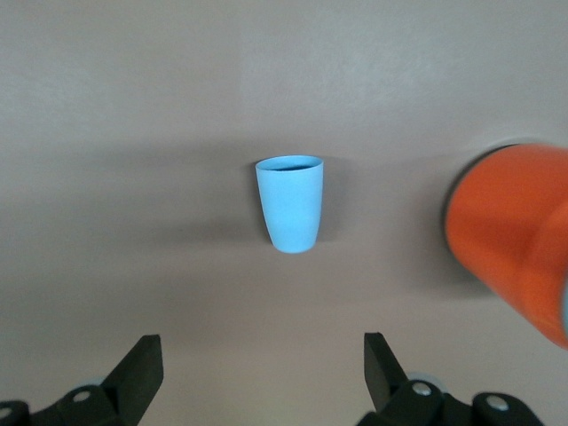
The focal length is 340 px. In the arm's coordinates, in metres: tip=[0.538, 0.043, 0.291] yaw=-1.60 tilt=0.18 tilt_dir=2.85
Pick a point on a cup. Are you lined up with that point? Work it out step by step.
Cup: pixel (290, 179)
Where the gripper would land: (283, 210)
Error right in the image ≈ 0.008 m
Error up in the image ≈ 0.035 m
Image right, in the arm's axes = (cos(yaw), sin(yaw)) = (cos(-1.60), sin(-1.60)) = (-0.029, -1.000)
Image up, in the arm's axes = (-sin(yaw), cos(yaw)) = (1.000, -0.029)
Move = error right · image right + error up · image up = 0.008 · (-0.029, -1.000) + 0.035 · (1.000, -0.029) = (0.035, -0.009) m
Target = tip + move = (0.538, 0.043) + (0.035, -0.009) = (0.573, 0.034) m
Distance to move = √(0.035² + (-0.009)²) = 0.036 m
Lined up (within 0.02 m)? 0.036 ≥ 0.02, so no
